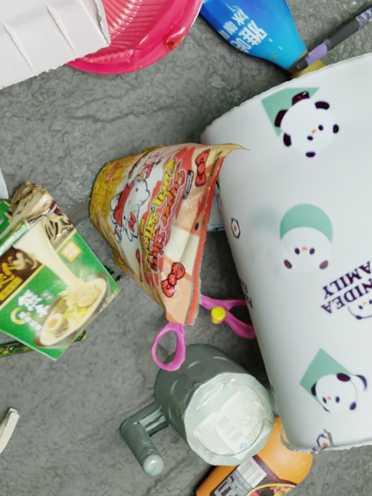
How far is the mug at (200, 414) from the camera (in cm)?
65.9
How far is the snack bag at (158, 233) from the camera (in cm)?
59.1
